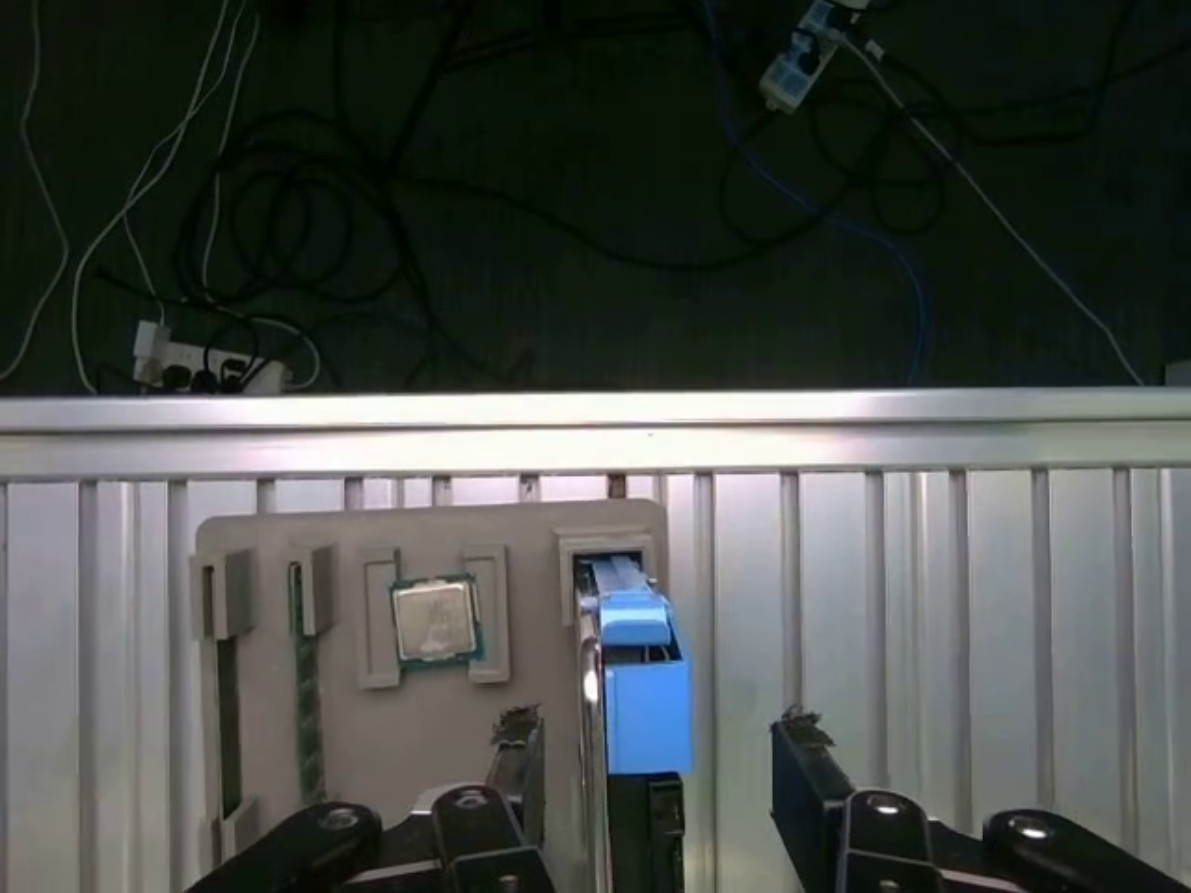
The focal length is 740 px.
Q: To bring the disk into the middle of the view after focusing on the processor chip at (x=430, y=618), should I tell the operator to pan left or right?
[A] left
[B] right
A: [B]
Q: From the camera's view, can you rule out the disk being to the left of the processor chip at (x=430, y=618)?
[A] yes
[B] no
A: [A]
